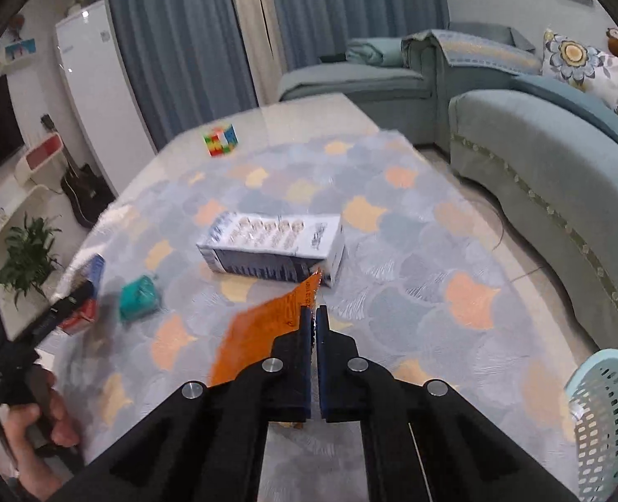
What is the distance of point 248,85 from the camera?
1.665m

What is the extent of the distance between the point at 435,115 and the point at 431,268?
1151 millimetres

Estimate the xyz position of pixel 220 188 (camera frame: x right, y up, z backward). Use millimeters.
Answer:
(-140, 99, -378)

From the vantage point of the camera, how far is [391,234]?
24.4cm

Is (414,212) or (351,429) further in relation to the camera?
(414,212)

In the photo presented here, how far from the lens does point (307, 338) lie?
9.6 cm

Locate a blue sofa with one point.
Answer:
(542, 167)

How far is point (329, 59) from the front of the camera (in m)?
1.429

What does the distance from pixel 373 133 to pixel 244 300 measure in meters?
0.401

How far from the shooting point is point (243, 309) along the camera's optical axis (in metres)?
0.215

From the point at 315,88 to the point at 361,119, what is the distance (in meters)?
0.518

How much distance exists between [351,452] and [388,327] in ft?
0.310

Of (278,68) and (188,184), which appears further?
(278,68)

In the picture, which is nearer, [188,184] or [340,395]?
[340,395]

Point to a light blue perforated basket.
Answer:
(604,423)

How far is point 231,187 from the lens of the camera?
37.2cm

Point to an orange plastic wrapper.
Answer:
(264,337)

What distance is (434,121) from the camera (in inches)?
40.17

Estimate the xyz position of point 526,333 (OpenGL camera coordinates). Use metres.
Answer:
(0.172, -0.065, -0.139)

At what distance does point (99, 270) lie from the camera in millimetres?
218

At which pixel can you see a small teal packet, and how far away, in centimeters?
(139, 301), 21.5 centimeters
